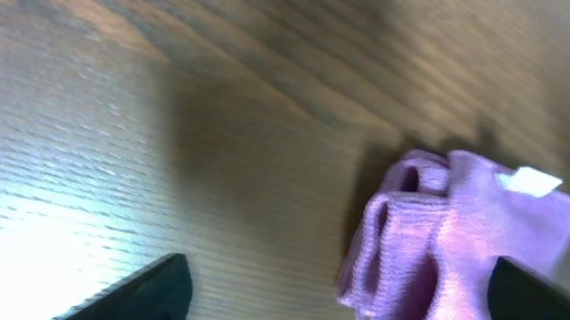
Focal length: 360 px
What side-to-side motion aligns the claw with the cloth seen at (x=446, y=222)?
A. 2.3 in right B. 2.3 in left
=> A
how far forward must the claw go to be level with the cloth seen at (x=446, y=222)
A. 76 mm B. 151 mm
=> A
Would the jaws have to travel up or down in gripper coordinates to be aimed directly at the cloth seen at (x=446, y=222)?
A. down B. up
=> A
